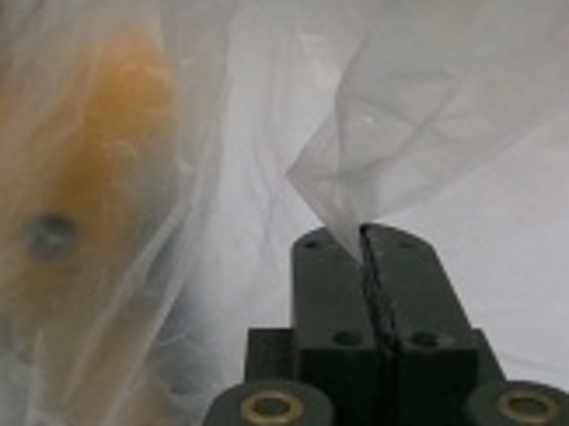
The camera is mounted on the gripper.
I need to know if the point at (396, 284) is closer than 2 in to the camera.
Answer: No.
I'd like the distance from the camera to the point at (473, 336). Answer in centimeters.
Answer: 8.3 cm.
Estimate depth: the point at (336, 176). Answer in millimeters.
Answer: 137 mm.
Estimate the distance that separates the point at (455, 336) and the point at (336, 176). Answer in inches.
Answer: 2.3 in.
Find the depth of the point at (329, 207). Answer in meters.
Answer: 0.132 m.
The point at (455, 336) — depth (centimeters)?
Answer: 8.3 cm.
